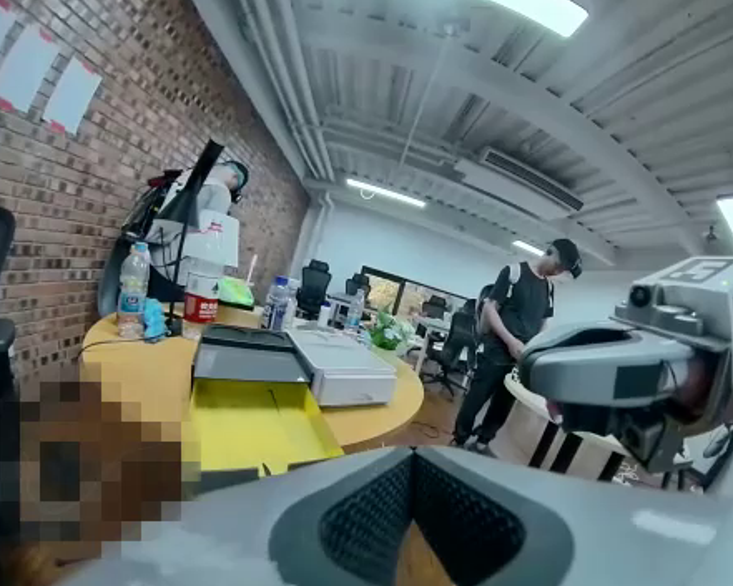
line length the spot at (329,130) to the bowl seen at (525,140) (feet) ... Bowl not found
yellow drawer pixel ... (256,414)
the spot at (233,319) or the spot at (298,158) farther away ... spot at (298,158)
the spot at (339,158) distance from viewpoint (feet) ... 11
